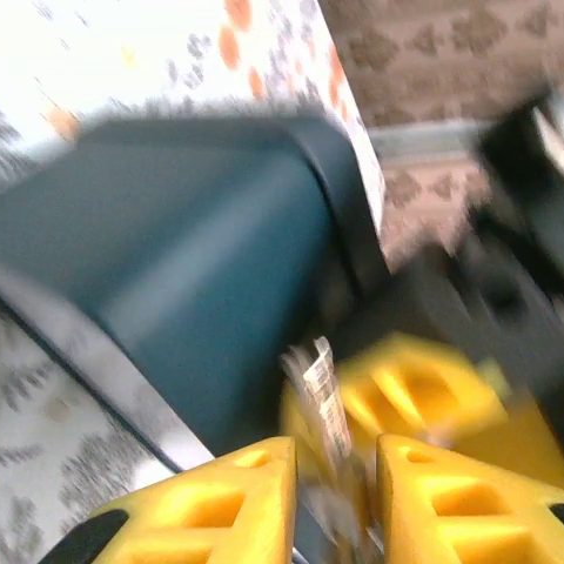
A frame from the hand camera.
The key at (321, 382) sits 1.6 cm from the gripper's fingertips.
